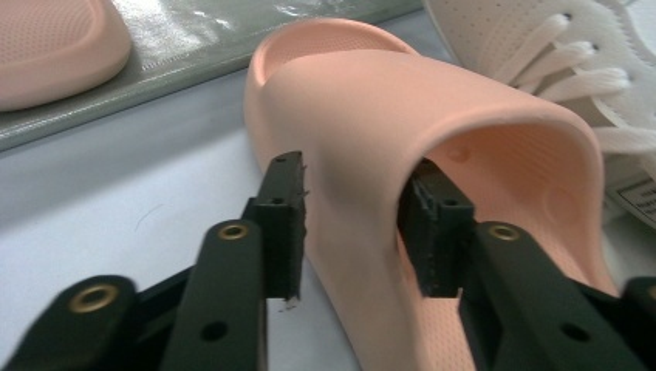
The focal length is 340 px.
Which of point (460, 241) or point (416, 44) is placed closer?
point (460, 241)

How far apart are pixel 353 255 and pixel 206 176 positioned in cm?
9.7

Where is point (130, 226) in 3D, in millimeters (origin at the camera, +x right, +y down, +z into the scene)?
(-86, 18, 145)

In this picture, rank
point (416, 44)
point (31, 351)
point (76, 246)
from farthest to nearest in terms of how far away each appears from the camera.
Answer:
point (416, 44) > point (76, 246) > point (31, 351)

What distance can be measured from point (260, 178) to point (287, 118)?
58mm

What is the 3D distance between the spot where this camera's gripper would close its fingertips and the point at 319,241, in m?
0.017

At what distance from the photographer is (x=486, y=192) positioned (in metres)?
0.142

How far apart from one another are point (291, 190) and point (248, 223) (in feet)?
0.045

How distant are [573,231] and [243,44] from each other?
20.2 cm

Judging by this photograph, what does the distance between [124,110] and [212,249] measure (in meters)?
0.151

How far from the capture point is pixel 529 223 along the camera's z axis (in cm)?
12.8

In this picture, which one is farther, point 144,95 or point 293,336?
point 144,95

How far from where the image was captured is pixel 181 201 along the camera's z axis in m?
0.154

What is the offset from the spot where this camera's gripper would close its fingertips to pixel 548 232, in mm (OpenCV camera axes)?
(72, 10, 11)

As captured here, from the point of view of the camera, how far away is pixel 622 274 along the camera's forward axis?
0.519ft

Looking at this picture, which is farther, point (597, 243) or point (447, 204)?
point (597, 243)

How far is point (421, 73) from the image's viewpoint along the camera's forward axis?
9.4cm

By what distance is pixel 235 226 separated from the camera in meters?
0.074

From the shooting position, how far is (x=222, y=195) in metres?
0.158

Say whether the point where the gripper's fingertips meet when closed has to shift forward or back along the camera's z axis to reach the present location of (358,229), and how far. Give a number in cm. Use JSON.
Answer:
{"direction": "back", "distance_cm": 2.4}

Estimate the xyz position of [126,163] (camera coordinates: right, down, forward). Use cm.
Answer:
(-9.8, -1.1, 16.2)

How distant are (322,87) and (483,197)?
8.6 cm

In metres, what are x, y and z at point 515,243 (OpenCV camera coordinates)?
(0.039, 0.012, 0.069)

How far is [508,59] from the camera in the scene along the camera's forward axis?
149mm

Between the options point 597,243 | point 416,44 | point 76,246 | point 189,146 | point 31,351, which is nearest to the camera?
point 31,351

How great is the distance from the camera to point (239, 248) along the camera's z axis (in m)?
0.067

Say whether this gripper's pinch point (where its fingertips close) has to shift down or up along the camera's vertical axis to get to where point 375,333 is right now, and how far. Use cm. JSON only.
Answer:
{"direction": "down", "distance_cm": 3.6}
